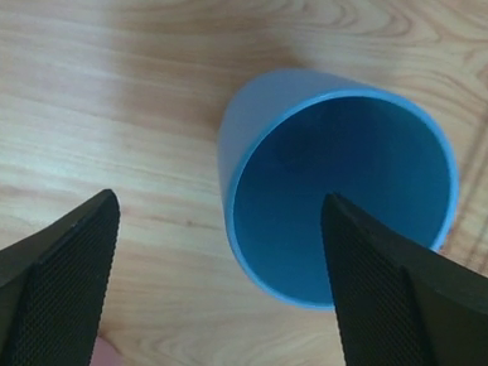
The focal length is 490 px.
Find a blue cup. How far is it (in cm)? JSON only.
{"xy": [305, 134], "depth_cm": 24.6}
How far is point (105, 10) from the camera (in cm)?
23.1
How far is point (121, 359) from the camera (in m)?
0.290
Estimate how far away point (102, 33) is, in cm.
23.4
